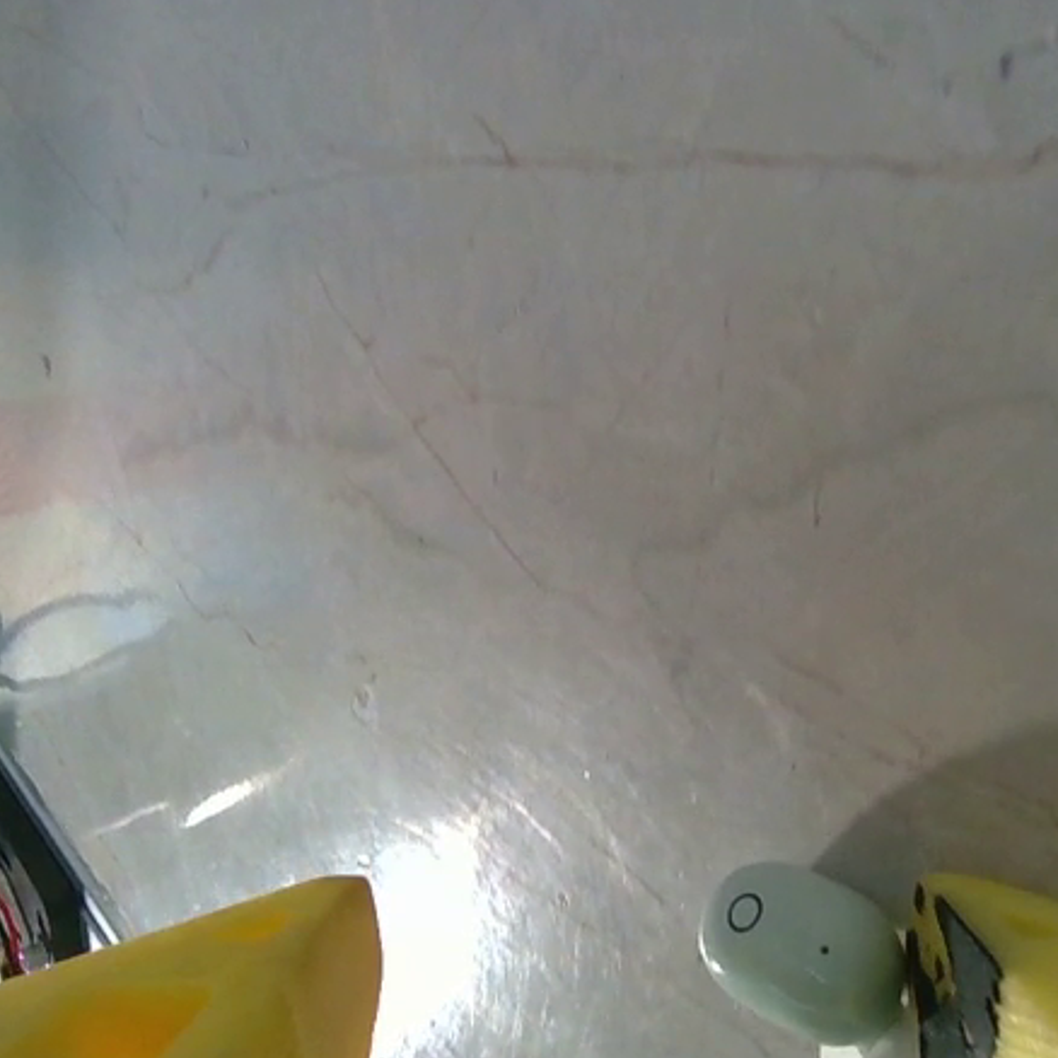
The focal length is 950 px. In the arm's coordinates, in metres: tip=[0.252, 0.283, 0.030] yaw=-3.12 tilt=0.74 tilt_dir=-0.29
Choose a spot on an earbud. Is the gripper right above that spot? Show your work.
Earbud: pixel (807, 948)
Spot straight below the gripper: (723, 867)
Gap right in the picture ~ 0.012 m
Gap up in the picture ~ -0.003 m
Picture right, in the arm's axes = (cos(yaw), sin(yaw)) = (cos(-3.12), sin(-3.12)) = (-1.000, -0.022)
Picture up, in the arm's axes = (-sin(yaw), cos(yaw)) = (0.022, -1.000)
Move = gap right * picture right + gap up * picture up = 0.012 * (-1.000, -0.022) + (-0.003) * (0.022, -1.000) = (-0.012, 0.003) m
New position = tip + move = (0.252, 0.283) + (-0.012, 0.003) = (0.240, 0.286) m
Distance to move = sqrt((-0.012)**2 + 0.003**2) = 0.012 m
Lined up (within 0.02 m)? 0.012 < 0.02, so yes
